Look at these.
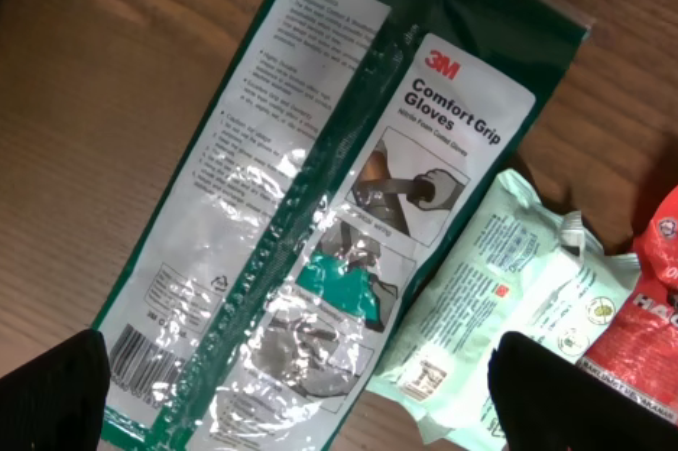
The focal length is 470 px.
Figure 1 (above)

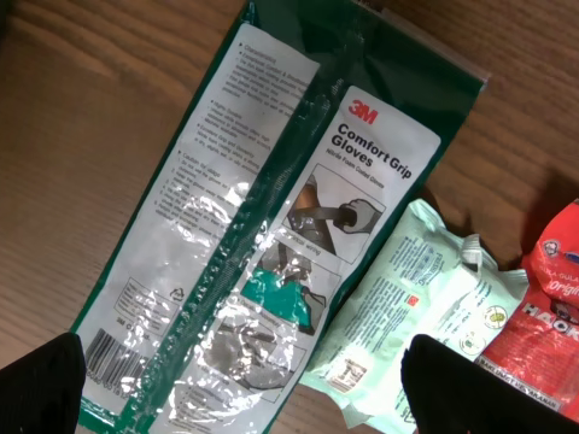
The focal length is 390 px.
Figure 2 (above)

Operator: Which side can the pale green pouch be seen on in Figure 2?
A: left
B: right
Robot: B
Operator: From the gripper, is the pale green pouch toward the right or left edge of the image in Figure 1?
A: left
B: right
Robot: B
